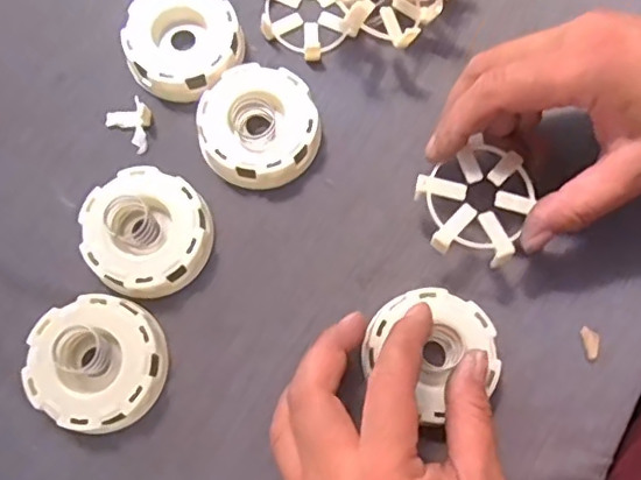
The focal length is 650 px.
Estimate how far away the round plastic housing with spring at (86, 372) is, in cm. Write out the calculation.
Edges: (21, 369), (168, 369)
Real size ≈ 7.2 cm
Size in the image = 168 - 21 = 147 px
Depth = focal length · real size / size in the image = 650 · 7.2 / 147 = 31.8 cm
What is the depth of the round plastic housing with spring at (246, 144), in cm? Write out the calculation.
Edges: (256, 62), (256, 190)
Real size ≈ 7.0 cm
Size in the image = 190 - 62 = 128 px
Depth = focal length · real size / size in the image = 650 · 7.0 / 128 = 35.5 cm
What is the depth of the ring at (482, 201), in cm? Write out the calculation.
Edges: (490, 144), (491, 268)
Real size ≈ 6.2 cm
Size in the image = √((491 - 490)² + (268 - 144)²) = 124 px
Depth = focal length · real size / size in the image = 650 · 6.2 / 124 = 32.5 cm
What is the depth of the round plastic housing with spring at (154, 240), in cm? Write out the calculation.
Edges: (78, 223), (213, 223)
Real size ≈ 7.0 cm
Size in the image = 213 - 78 = 135 px
Depth = focal length · real size / size in the image = 650 · 7.0 / 135 = 33.7 cm
